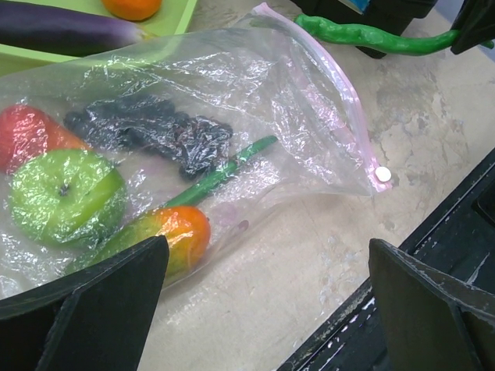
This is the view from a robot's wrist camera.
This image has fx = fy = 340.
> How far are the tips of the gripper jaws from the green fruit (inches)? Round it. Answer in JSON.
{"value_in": 6}
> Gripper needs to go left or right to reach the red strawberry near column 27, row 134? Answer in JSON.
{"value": "left"}
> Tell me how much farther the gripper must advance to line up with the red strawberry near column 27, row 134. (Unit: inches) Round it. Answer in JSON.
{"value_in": 5}
